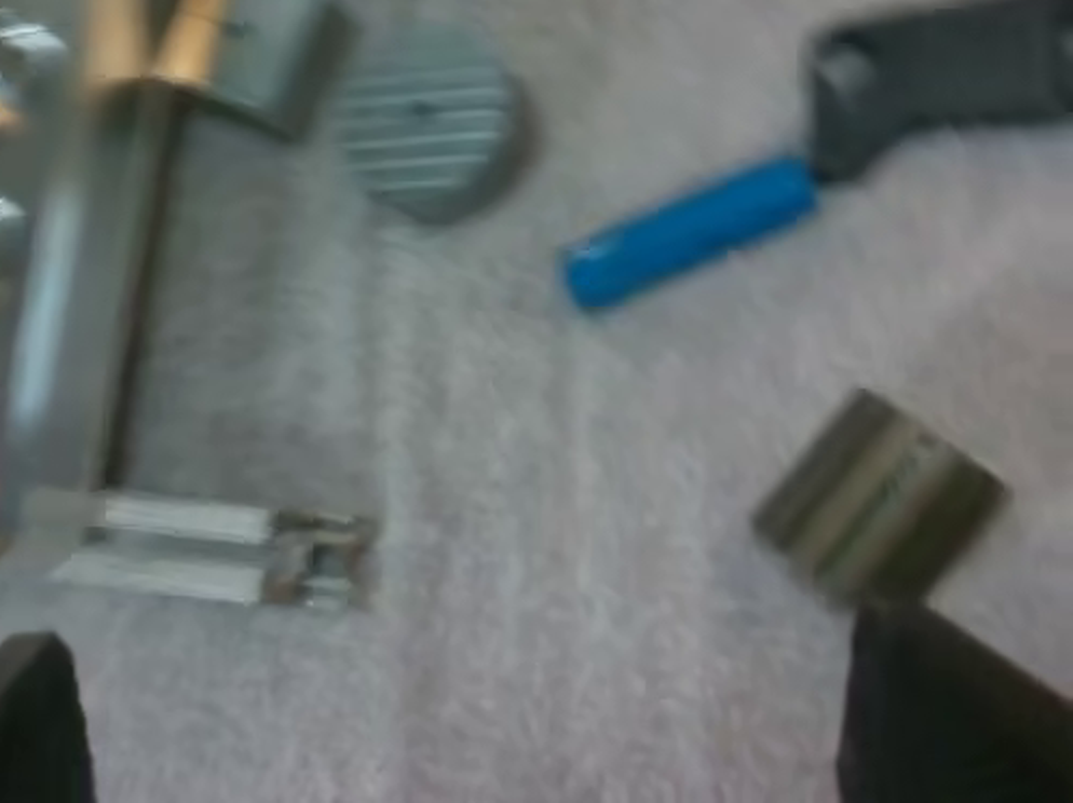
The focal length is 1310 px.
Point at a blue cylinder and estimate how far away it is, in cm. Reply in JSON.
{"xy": [743, 208], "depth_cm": 32.7}
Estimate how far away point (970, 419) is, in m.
0.310
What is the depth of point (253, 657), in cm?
37.1
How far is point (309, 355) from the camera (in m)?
0.381
